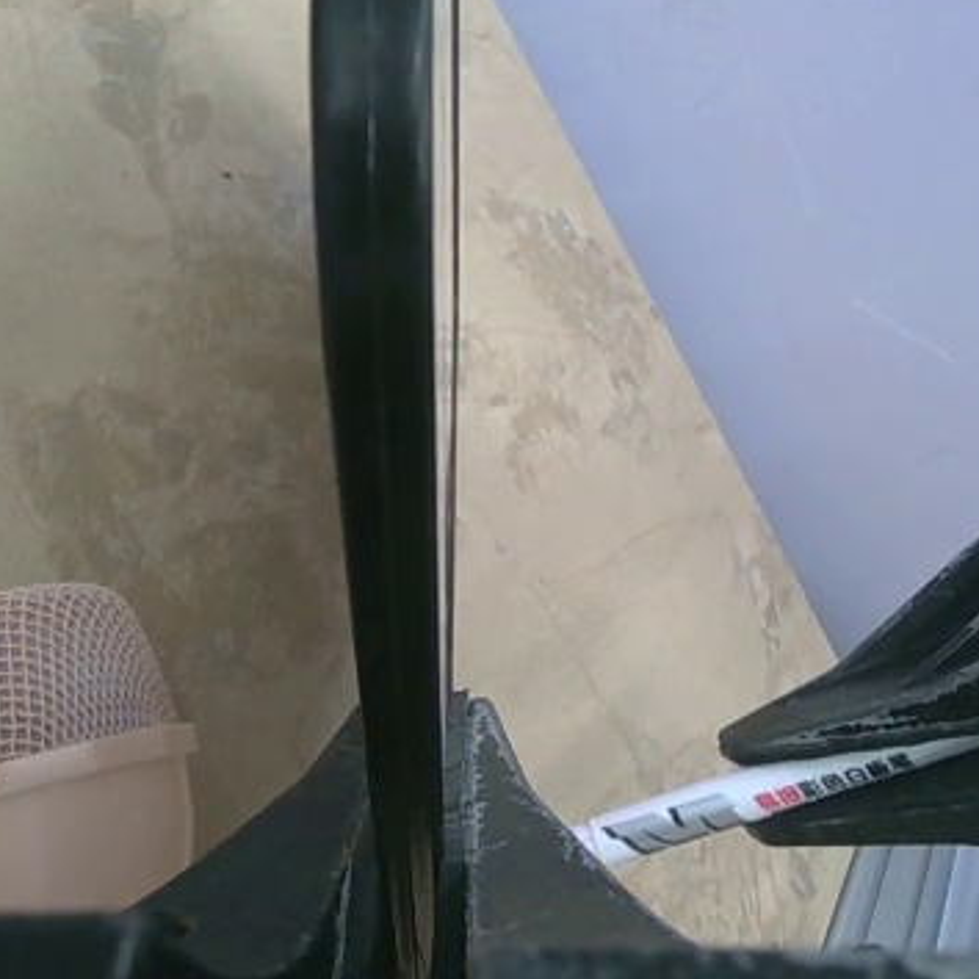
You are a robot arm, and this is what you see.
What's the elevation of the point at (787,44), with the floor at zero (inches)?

~4.2 inches.

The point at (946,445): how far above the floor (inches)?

~3.4 inches.

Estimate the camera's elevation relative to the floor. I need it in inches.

~7.9 inches.

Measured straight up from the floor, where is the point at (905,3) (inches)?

~6.3 inches.

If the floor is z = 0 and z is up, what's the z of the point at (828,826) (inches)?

~4.6 inches.

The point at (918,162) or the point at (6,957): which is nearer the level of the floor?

The point at (918,162).

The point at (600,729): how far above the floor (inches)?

~0.0 inches.

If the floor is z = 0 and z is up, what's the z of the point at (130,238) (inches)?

~0.0 inches.

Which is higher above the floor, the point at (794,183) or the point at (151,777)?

The point at (794,183).

